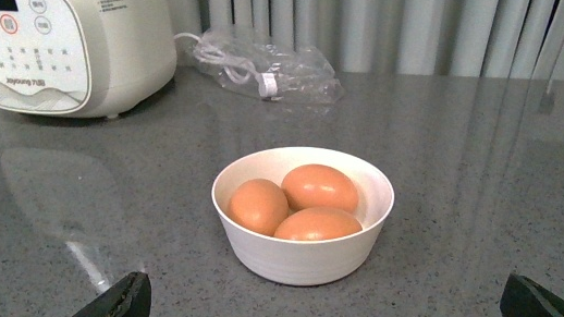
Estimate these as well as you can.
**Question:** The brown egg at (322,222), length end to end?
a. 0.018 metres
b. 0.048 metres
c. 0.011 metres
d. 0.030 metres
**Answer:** b.

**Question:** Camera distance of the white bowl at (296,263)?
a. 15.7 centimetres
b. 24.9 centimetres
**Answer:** b.

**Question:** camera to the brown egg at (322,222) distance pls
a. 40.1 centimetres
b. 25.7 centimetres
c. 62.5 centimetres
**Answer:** b.

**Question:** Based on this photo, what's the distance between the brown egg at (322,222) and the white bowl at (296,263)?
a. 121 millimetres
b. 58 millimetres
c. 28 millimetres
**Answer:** c.

